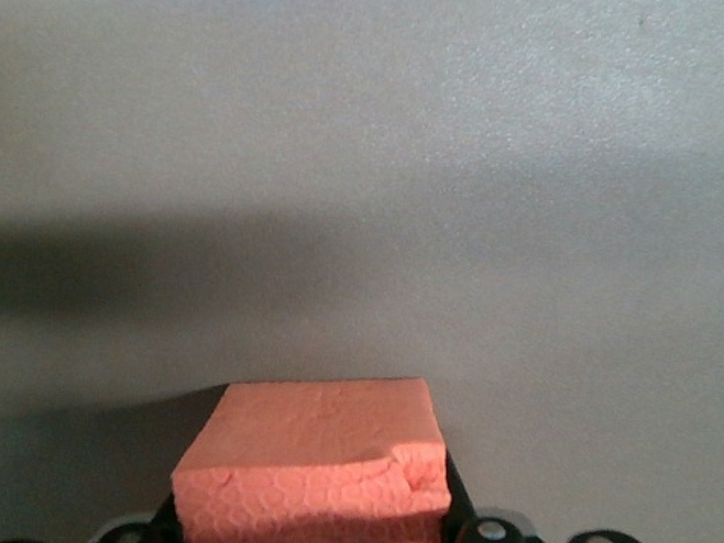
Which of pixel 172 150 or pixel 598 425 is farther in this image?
pixel 598 425

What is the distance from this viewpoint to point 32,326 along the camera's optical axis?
172 millimetres

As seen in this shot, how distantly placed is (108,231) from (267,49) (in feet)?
0.23

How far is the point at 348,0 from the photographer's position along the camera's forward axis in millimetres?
160

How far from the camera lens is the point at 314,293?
0.565 feet

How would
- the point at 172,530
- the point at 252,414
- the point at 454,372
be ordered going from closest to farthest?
1. the point at 172,530
2. the point at 252,414
3. the point at 454,372

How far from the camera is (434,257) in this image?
6.79 inches

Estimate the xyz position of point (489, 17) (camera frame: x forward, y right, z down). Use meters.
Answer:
(0.162, 0.036, -0.071)

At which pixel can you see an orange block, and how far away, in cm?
(316, 492), 12.6 cm

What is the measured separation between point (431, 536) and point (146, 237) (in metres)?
0.11

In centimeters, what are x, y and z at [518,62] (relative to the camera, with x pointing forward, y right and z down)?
(16.4, 4.4, -5.9)

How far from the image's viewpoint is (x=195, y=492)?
0.13 meters

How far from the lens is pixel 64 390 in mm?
176

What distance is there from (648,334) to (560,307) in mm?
30

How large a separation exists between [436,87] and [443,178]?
0.03 meters

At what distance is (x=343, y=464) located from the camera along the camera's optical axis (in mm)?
127

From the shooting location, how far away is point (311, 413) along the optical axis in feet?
0.52
